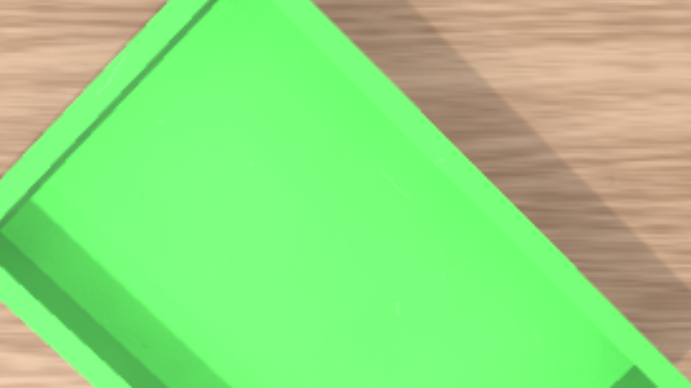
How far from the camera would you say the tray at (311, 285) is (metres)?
Looks like 0.282 metres.
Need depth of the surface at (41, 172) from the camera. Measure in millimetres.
Maybe 256 millimetres.
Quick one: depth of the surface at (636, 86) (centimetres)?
I'd estimate 28.0 centimetres.
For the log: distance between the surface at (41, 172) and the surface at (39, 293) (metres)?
Best guess: 0.033 metres.
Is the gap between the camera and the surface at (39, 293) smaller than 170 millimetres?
No
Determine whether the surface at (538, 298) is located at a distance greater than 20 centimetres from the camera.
Yes
